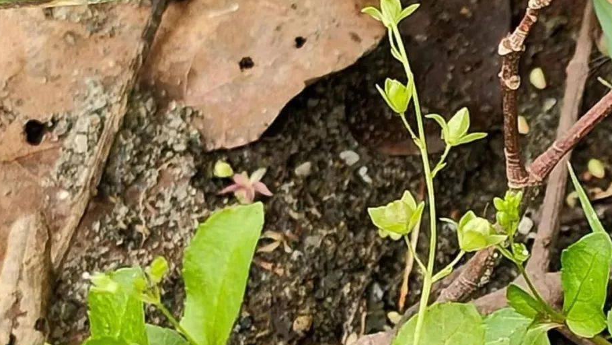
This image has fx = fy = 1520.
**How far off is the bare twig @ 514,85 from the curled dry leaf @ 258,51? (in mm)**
61 mm

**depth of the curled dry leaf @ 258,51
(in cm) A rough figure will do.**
23 cm

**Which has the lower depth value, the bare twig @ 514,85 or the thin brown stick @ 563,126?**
the bare twig

